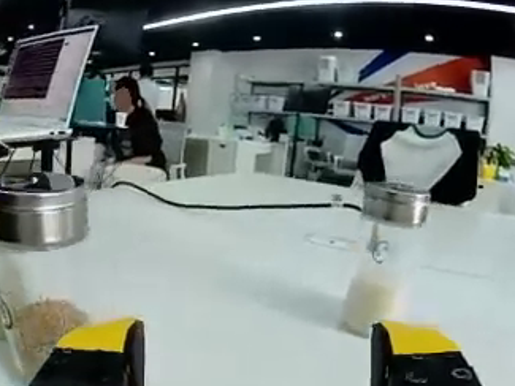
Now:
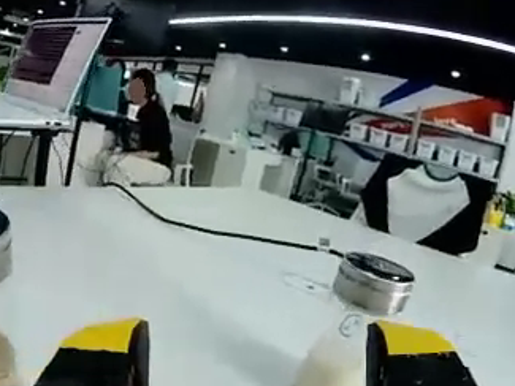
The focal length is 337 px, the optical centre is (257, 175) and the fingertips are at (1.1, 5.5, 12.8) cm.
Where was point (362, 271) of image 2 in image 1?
[383, 189]
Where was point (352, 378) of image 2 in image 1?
[396, 296]
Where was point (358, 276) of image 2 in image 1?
[380, 193]
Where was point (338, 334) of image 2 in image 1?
[371, 263]
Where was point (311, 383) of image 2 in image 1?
[357, 311]
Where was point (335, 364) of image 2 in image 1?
[377, 286]
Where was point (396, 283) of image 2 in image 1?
[416, 195]
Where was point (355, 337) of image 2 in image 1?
[388, 262]
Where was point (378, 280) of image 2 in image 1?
[399, 194]
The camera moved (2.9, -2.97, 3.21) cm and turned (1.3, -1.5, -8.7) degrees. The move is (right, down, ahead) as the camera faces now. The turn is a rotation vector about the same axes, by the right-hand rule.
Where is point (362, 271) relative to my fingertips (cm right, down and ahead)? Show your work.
Same point in image 1: (383, 189)
Lens distortion: too large to triangulate
Depth by eye ~ 19.8 cm
Right of the camera ~ 6.6 cm
Down from the camera ~ 6.1 cm
From the fingertips = (right, down, depth) - fingertips = (6.6, 6.1, 19.8) - (1.1, 5.5, 12.8) = (5.5, 0.6, 7.0) cm
Would closing now pinch that exact spot? no
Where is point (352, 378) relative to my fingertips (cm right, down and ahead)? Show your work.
Same point in image 1: (396, 296)
Lens distortion: too large to triangulate
Depth by eye ~ 19.9 cm
Right of the camera ~ 6.8 cm
Down from the camera ~ 14.5 cm
From the fingertips = (right, down, depth) - fingertips = (6.8, 14.5, 19.9) - (1.1, 5.5, 12.8) = (5.7, 9.0, 7.1) cm
Would closing now pinch that exact spot? no
